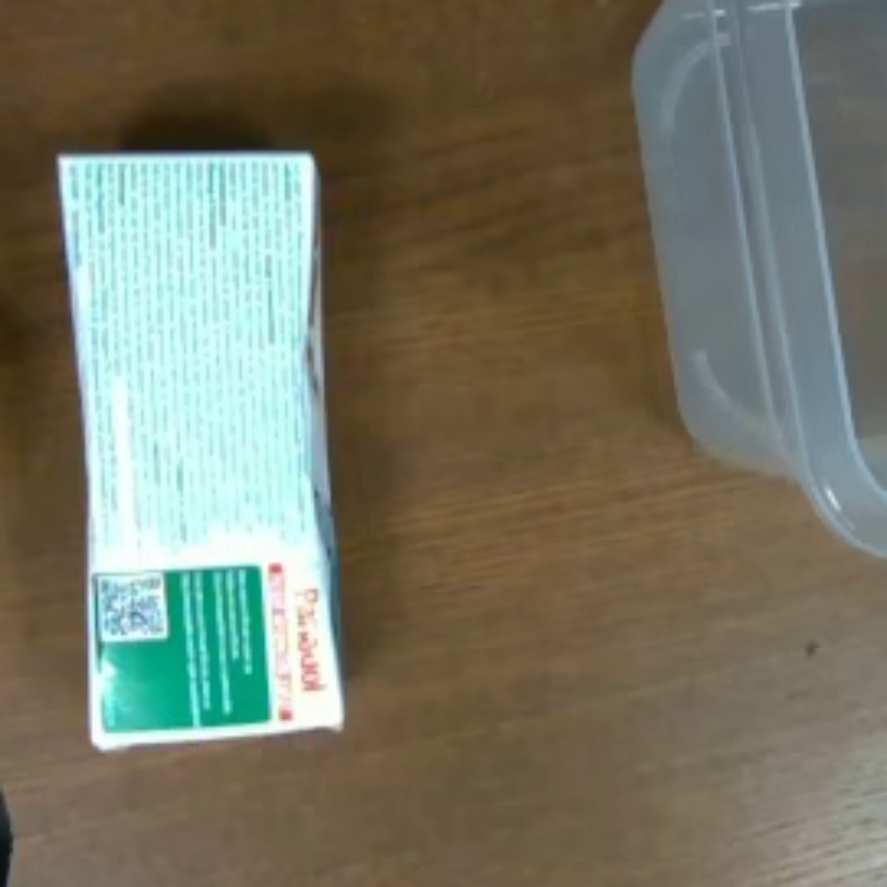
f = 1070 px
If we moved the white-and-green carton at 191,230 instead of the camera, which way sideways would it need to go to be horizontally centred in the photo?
right
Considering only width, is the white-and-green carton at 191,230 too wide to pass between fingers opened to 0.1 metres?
nope
